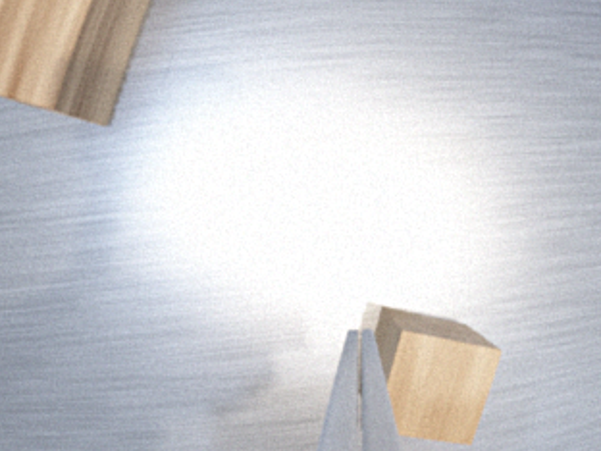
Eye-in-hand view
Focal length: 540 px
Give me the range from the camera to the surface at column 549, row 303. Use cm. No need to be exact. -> Its depth is about 21 centimetres.
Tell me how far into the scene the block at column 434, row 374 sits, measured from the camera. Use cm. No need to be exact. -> That's 17 centimetres.
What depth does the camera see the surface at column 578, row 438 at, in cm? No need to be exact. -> Looks like 21 centimetres.
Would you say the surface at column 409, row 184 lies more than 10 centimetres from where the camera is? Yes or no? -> yes
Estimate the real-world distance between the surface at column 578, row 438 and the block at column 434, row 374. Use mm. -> About 107 millimetres apart.
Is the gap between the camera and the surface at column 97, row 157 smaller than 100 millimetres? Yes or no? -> no
